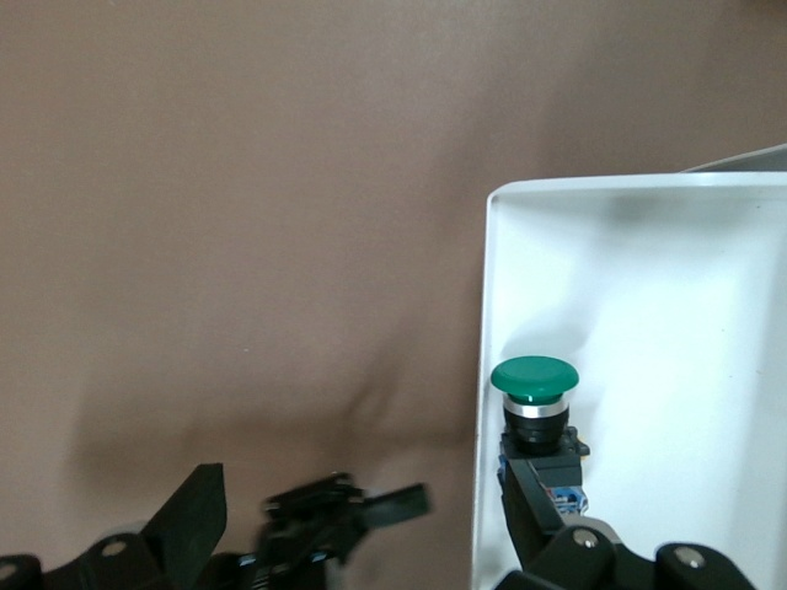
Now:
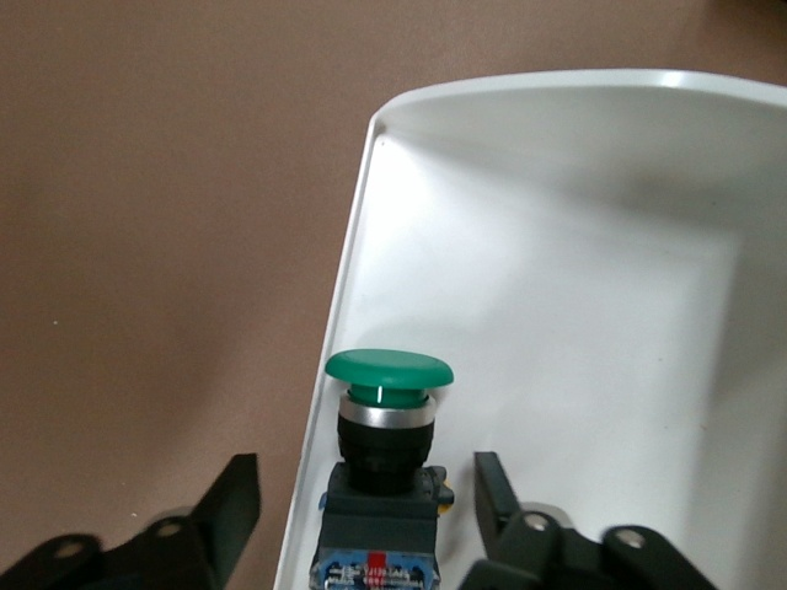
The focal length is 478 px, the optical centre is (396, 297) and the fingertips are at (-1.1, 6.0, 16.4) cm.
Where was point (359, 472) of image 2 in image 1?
[522, 442]
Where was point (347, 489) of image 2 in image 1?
[515, 453]
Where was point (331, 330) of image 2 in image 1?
[485, 347]
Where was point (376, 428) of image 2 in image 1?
[531, 418]
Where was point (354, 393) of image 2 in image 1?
[513, 396]
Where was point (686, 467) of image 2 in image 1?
[750, 398]
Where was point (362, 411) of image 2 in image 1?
[519, 407]
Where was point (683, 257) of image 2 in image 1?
[735, 253]
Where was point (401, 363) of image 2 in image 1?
[542, 375]
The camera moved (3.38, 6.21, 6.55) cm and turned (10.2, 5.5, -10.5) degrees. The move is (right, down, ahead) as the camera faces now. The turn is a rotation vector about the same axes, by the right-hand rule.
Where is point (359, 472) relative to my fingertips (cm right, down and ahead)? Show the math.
Same point in image 1: (522, 442)
Lens distortion: small
Corrected for the turn = (522, 442) rotated by (-10.2, -5.5, 10.5) degrees = (444, 555)
Parallax in x = 444 - 359 = 85 px
Pixels from centre = 444 - 396 = 48 px
Depth = (focal length × move right - pixels from centre × move ahead) / parallax = (478 × 3.38 - 48 × 6.55) / 85 = (1615.64 - 314.4) / 85 = 1301.24 / 85 = 15.3 cm
Right of the camera = (x - centre x) × depth / focal length = (359 - 396) × 15.3 / 478 = -1.2 cm
Down from the camera = (y - centre y) × depth / focal length = (472 - 297) × 15.3 / 478 = 5.6 cm
Offset = (right, down, depth) - fingertips = (-1.2, 5.6, 15.3) - (-1.1, 6.0, 16.4) = (-0.1, -0.4, -1.1) cm
Between the fingers? yes
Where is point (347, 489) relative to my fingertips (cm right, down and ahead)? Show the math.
Same point in image 1: (515, 453)
Lens distortion: small
Corrected for the turn = (515, 453) rotated by (-10.2, -5.5, 10.5) degrees = (435, 567)
Parallax in x = 435 - 347 = 88 px
Pixels from centre = 435 - 396 = 39 px
Depth = (focal length × move right - pixels from centre × move ahead) / parallax = (478 × 3.38 - 39 × 6.55) / 88 = (1615.64 - 255.45) / 88 = 1360.19 / 88 = 15.5 cm
Right of the camera = (x - centre x) × depth / focal length = (347 - 396) × 15.5 / 478 = -1.6 cm
Down from the camera = (y - centre y) × depth / focal length = (489 - 297) × 15.5 / 478 = 6.2 cm
Offset = (right, down, depth) - fingertips = (-1.6, 6.2, 15.5) - (-1.1, 6.0, 16.4) = (-0.5, 0.2, -0.9) cm
Between the fingers? yes
